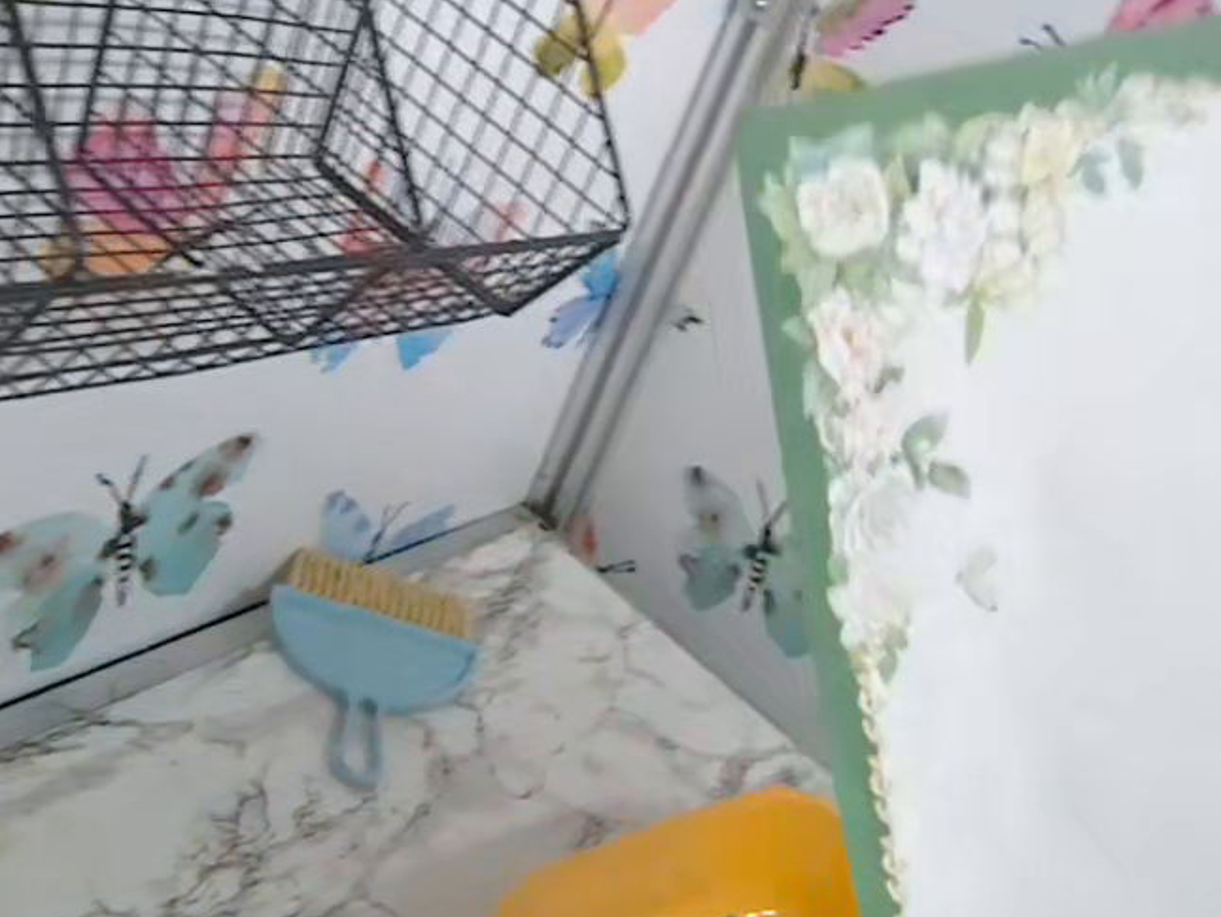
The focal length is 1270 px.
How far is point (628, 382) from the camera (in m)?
0.876
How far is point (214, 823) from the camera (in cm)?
56.5
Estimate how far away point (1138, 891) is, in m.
0.225
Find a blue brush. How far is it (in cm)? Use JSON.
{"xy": [369, 634], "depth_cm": 69.7}
